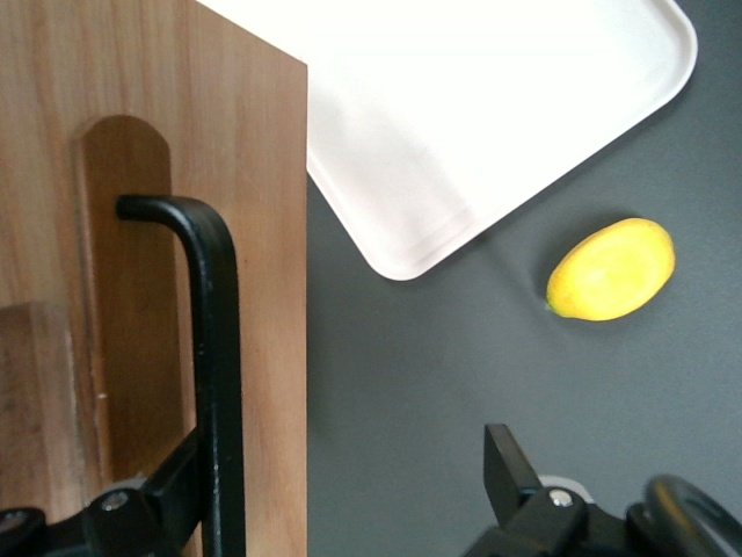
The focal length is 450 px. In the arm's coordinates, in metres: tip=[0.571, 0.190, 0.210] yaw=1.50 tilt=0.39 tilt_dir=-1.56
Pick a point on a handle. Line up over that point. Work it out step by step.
Handle: pixel (215, 347)
Spot straight below the gripper: (473, 300)
Offset right in the image ≈ -0.017 m
Offset up in the image ≈ 0.041 m (as if seen from straight overhead; perspective puts the point's pixel below the landing spot)
Image right, in the arm's axes = (cos(yaw), sin(yaw)) = (cos(1.50), sin(1.50)) = (0.071, 0.997)
Image up, in the arm's axes = (-sin(yaw), cos(yaw)) = (-0.997, 0.071)
Move = offset right · image right + offset up · image up = -0.017 · (0.071, 0.997) + 0.041 · (-0.997, 0.071) = (-0.042, -0.014) m
New position = tip + move = (0.571, 0.190) + (-0.042, -0.014) = (0.529, 0.176) m
Distance to move = √((-0.042)² + (-0.014)²) = 0.044 m
Lined up already (within 0.02 m)? 0.044 ≥ 0.02, so no
